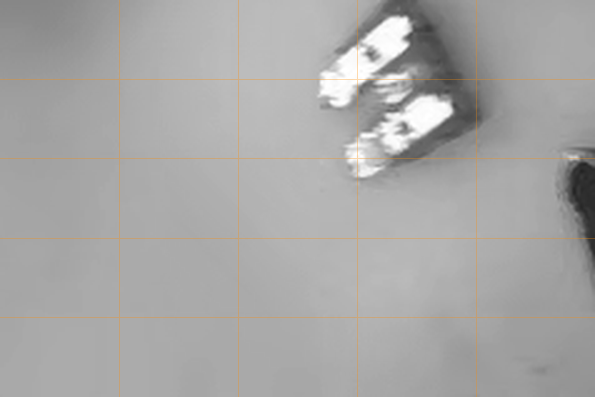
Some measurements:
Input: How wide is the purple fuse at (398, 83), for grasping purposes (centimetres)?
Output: 1.6
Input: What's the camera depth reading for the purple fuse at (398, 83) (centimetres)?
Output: 11.6
